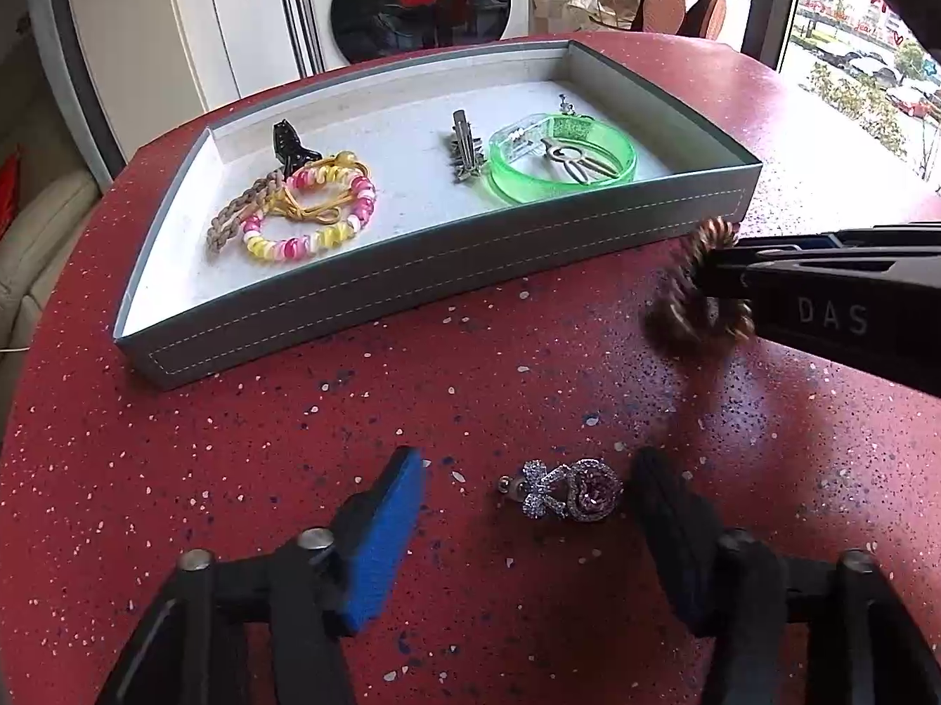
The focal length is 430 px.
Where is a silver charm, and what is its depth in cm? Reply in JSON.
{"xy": [593, 488], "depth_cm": 11.7}
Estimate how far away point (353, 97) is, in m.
0.261
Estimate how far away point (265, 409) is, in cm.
13.8
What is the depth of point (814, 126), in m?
0.299
